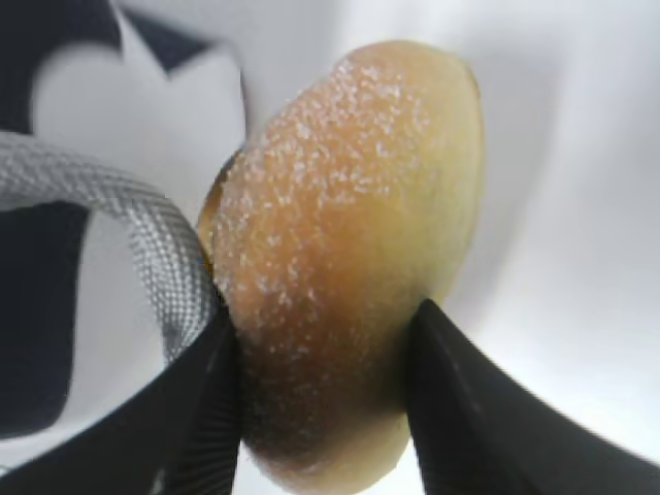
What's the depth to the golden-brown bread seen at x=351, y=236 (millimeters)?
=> 96 millimeters
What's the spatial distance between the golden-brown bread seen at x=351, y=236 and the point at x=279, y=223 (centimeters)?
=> 1.4 centimeters
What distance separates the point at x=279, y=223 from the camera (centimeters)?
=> 9.7 centimeters
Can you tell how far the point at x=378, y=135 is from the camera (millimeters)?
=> 103 millimeters
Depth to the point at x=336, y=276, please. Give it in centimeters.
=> 9.6 centimeters
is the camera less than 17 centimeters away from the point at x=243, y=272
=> Yes
